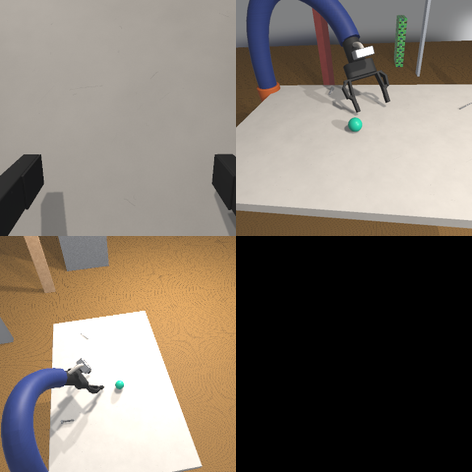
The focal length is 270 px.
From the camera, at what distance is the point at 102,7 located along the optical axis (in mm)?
228

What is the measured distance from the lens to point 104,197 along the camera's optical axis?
16.2 cm

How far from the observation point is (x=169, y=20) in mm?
214

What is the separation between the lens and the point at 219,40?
7.91 inches

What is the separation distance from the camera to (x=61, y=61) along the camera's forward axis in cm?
20.9

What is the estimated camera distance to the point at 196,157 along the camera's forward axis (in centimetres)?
16.6

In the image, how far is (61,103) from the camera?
193mm

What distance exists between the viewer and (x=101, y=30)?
218mm

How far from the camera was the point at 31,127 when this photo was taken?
18.8cm

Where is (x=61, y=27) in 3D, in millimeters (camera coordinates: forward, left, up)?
(223, 45, 72)

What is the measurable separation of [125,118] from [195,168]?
0.183ft

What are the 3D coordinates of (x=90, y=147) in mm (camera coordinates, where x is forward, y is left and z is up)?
(177, 18, -19)

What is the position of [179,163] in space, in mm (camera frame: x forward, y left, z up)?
(166, -38, -28)
